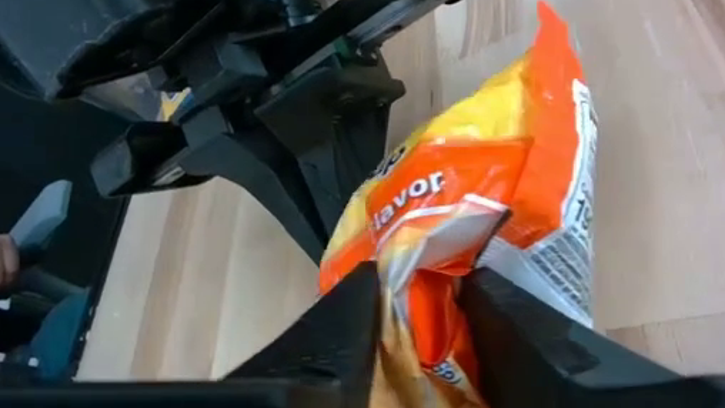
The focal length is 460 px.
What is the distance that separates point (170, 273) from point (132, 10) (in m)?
0.216

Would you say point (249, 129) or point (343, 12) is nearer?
point (343, 12)

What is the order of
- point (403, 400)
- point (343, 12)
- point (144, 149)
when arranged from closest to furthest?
point (403, 400) < point (343, 12) < point (144, 149)

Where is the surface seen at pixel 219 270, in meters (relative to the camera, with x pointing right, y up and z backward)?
(-0.078, -0.036, -0.257)

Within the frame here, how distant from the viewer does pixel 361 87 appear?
0.154 metres

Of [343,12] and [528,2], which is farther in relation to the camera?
[528,2]

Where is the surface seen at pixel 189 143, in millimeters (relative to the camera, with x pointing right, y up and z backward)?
(-61, 22, -168)

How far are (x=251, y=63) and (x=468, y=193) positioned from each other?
0.089 metres

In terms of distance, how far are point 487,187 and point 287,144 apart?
84mm

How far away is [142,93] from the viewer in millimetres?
332

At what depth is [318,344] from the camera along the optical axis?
67 mm

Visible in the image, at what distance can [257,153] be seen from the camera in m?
0.162

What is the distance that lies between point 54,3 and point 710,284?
167mm

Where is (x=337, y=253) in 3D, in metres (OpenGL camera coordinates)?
(-0.006, -0.013, -0.119)

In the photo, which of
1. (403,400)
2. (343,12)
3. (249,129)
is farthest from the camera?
(249,129)

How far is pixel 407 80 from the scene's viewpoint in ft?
0.749

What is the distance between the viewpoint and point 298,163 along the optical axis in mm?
171

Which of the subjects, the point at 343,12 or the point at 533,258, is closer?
the point at 533,258

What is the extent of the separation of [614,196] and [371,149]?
8.5cm

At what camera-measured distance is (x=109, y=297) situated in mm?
322

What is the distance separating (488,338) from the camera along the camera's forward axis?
0.276 ft

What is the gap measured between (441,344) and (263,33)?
111mm

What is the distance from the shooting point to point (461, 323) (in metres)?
0.093
